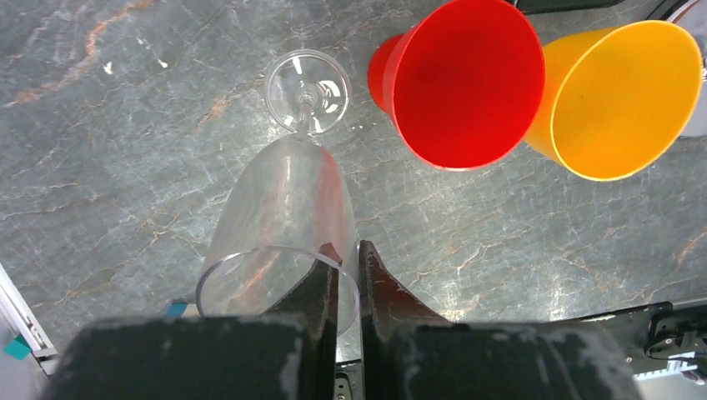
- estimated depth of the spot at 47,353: 0.439 meters
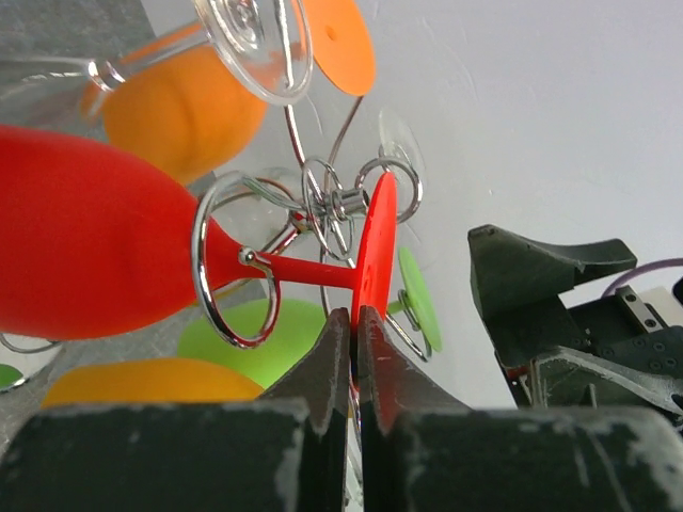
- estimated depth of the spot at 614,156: 0.542 meters
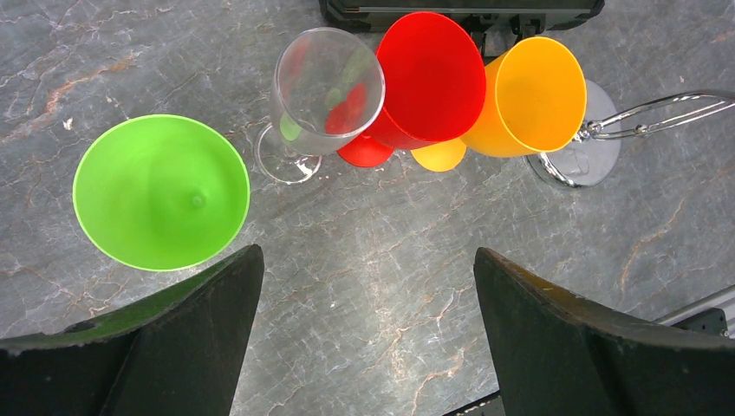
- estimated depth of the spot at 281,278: 0.370 meters
